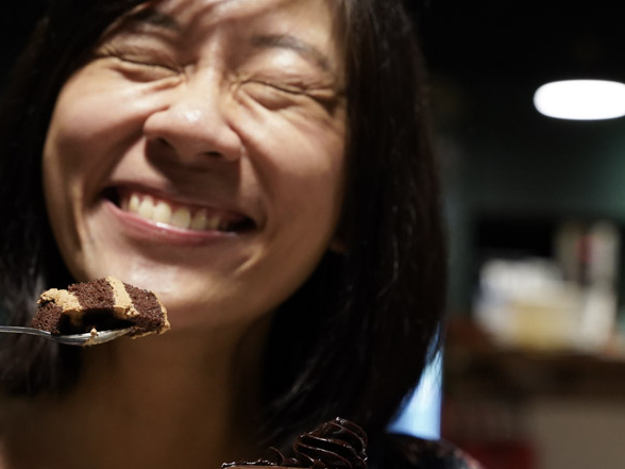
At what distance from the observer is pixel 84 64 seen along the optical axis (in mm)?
1475

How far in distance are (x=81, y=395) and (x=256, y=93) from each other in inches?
20.6

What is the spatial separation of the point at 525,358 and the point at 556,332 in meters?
0.49

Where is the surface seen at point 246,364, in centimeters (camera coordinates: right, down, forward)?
(-10, 20, 161)

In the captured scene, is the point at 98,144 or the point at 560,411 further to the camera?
the point at 560,411

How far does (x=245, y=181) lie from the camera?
136cm

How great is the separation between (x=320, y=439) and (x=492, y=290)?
681 cm

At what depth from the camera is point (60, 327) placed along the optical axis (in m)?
1.20

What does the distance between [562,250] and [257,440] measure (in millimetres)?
9699

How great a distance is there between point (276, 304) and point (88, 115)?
1.19 ft

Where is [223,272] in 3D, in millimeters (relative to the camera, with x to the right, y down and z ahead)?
(-111, 48, 1340)

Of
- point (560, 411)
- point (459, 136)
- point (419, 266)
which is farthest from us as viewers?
point (459, 136)

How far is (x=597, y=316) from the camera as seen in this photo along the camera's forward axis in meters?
7.87

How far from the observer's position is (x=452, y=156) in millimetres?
10590

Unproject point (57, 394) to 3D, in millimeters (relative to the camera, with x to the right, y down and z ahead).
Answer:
(-379, 237, 1578)

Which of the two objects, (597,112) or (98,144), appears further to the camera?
(597,112)

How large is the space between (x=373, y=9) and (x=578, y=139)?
32.1 ft

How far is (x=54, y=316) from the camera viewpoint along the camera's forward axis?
1187mm

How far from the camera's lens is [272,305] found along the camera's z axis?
1.47 metres

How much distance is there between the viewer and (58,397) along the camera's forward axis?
5.18 ft

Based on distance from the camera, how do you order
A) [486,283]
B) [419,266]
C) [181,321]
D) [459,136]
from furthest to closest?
[459,136], [486,283], [419,266], [181,321]

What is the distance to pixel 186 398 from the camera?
1.53 meters
